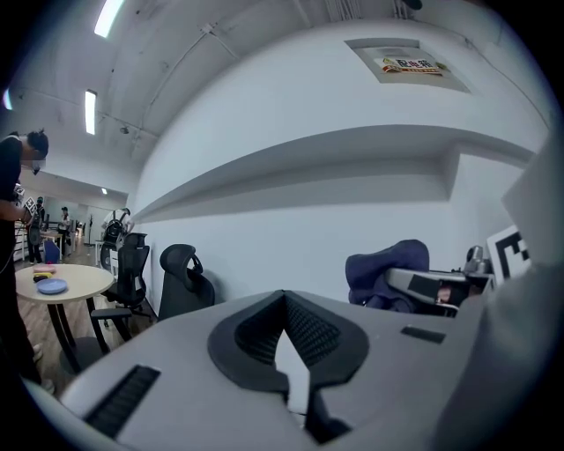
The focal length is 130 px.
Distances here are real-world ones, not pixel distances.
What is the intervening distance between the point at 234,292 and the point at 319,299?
1.984ft

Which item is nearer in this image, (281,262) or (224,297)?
(281,262)

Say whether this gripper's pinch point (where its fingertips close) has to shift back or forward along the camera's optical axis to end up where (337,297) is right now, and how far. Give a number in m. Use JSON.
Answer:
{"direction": "forward", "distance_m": 0.270}

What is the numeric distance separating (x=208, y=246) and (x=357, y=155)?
820mm

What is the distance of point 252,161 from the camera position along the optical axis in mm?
464

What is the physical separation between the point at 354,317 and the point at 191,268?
818 mm

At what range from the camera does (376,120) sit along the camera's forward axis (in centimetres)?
23.9

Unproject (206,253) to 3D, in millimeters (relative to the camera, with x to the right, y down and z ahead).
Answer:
(-433, 165, 697)

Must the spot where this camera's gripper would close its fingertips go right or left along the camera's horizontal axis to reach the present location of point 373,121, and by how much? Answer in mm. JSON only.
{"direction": "right", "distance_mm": 221}

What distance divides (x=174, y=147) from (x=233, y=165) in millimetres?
1022

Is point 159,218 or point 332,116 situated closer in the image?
point 332,116

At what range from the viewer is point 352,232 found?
387mm

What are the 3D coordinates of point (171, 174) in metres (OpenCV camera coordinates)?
(-0.830, -0.376, 0.795)

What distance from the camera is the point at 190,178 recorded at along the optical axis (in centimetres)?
59.9

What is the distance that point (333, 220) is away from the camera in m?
0.419

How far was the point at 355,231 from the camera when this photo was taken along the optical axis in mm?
383

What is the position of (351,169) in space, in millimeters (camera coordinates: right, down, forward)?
(238, -190, 409)

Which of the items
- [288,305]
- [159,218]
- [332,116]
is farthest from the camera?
[159,218]

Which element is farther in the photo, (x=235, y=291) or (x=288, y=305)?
(x=235, y=291)

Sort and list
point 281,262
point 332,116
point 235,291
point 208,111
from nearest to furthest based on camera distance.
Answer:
point 332,116 < point 281,262 < point 235,291 < point 208,111

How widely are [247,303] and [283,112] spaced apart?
0.538 m

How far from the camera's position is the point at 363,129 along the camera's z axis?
267 mm

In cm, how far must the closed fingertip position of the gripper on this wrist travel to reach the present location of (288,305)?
1.8

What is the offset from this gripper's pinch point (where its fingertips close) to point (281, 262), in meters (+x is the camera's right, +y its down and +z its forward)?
(-0.009, 0.086, 0.375)

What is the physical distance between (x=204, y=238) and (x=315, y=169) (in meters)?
0.706

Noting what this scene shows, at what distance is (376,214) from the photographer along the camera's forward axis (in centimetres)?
35.8

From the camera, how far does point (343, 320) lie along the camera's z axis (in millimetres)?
60
